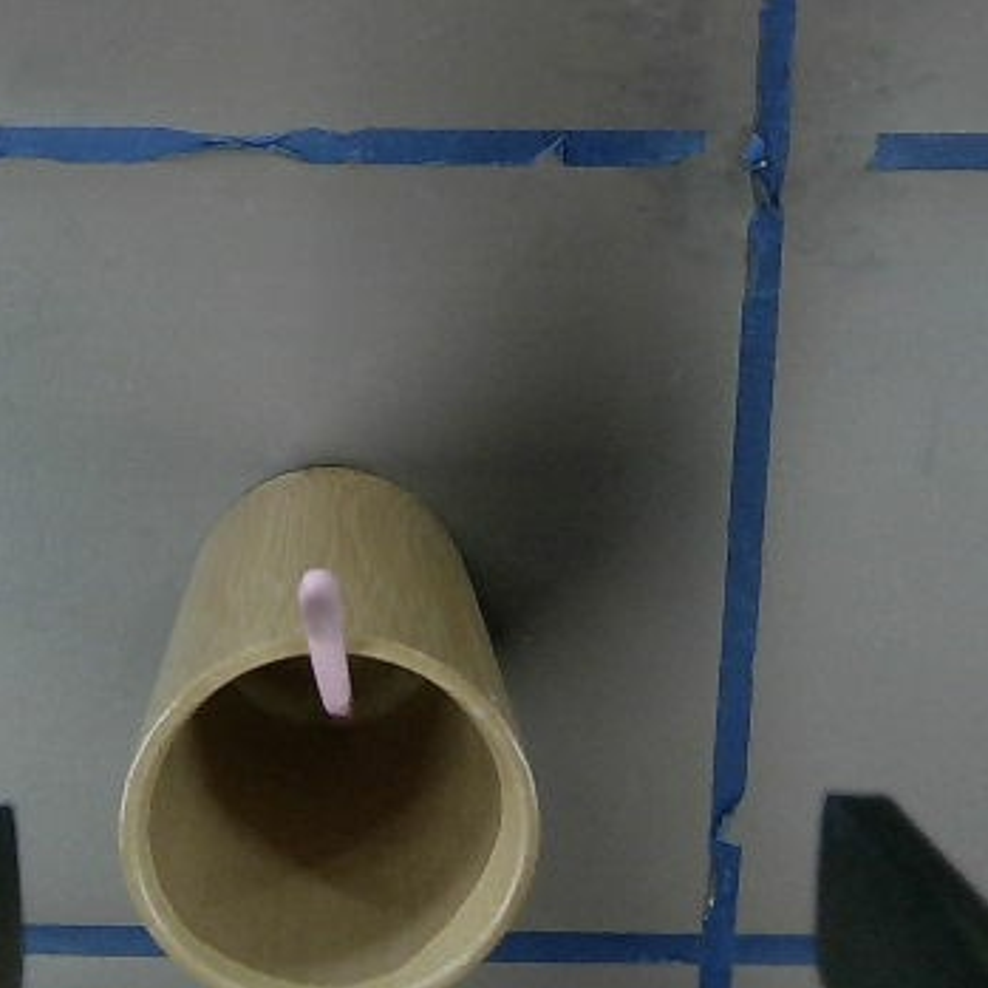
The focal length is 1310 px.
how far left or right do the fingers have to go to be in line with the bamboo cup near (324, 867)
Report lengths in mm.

left: 10

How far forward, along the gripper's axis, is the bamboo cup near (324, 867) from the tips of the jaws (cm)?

14.3

